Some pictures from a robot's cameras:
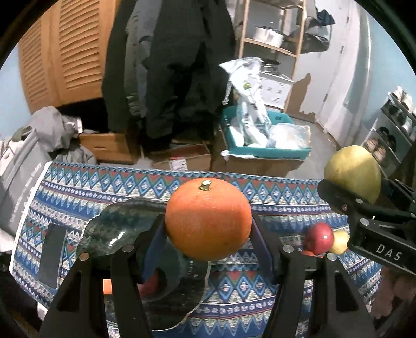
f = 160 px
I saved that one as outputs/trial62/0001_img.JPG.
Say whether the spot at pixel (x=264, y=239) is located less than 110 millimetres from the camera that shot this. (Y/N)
Y
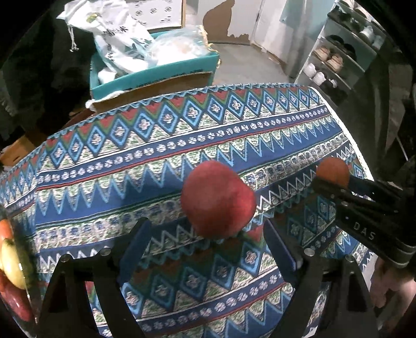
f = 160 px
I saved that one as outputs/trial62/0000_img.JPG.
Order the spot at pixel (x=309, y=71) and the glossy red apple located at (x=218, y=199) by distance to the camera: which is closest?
That's the glossy red apple located at (x=218, y=199).
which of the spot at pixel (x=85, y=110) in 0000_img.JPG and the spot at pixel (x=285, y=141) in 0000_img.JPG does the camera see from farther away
The spot at pixel (x=85, y=110) in 0000_img.JPG is the more distant one.
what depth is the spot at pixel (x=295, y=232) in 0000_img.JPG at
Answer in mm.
Maybe 181 millimetres.
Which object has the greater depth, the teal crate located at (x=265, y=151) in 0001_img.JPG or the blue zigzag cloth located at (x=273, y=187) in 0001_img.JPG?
the teal crate
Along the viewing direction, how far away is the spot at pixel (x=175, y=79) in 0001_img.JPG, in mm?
It's 423 millimetres away.
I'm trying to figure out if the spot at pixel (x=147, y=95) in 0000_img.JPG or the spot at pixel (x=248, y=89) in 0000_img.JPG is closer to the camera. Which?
The spot at pixel (x=248, y=89) in 0000_img.JPG, I think.
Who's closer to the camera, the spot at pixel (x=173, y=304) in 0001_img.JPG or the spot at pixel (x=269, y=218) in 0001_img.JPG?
Should be the spot at pixel (x=173, y=304) in 0001_img.JPG.
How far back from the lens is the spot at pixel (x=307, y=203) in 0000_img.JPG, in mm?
About 202 millimetres from the camera.
